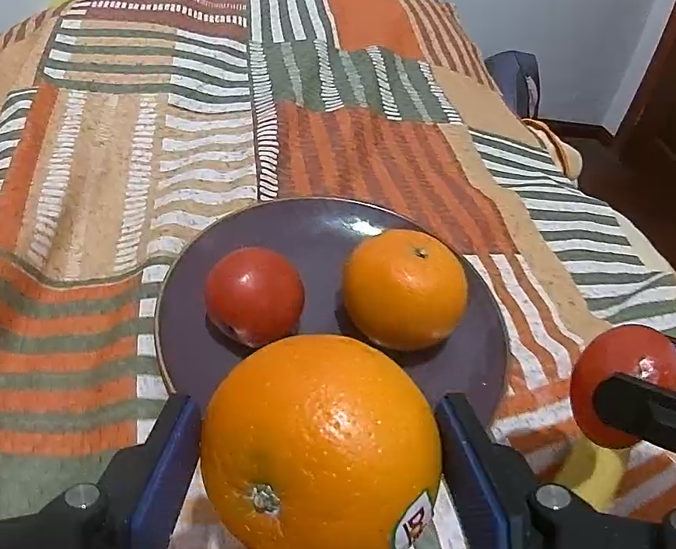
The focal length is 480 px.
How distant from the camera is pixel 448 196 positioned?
375 mm

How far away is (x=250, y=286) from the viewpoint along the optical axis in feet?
0.739

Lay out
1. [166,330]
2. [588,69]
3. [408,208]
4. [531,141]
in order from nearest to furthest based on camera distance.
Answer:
1. [166,330]
2. [408,208]
3. [531,141]
4. [588,69]

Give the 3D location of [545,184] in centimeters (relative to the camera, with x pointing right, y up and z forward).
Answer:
(20.2, 8.7, 42.9)

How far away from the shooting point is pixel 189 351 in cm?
22.7

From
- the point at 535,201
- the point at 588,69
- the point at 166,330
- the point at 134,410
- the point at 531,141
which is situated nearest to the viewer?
the point at 134,410

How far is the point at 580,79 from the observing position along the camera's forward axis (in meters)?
1.749

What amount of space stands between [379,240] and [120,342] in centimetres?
14.7

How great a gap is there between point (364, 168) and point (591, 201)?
239 millimetres

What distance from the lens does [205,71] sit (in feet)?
1.340

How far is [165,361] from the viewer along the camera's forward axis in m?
0.217

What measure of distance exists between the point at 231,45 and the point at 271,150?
0.172m

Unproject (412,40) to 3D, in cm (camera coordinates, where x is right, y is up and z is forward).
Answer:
(9.6, 29.4, 54.9)

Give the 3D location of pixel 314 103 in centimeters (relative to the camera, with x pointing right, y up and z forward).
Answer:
(-2.0, 15.6, 41.8)

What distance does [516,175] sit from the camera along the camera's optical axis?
1.465 feet

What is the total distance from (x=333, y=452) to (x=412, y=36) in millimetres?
581

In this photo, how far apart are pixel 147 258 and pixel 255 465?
207 millimetres

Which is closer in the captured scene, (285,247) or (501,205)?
(285,247)

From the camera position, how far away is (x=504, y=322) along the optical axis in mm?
274

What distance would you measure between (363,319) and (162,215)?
0.503ft

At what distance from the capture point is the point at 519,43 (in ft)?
4.994

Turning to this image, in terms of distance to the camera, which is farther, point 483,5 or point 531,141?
point 483,5
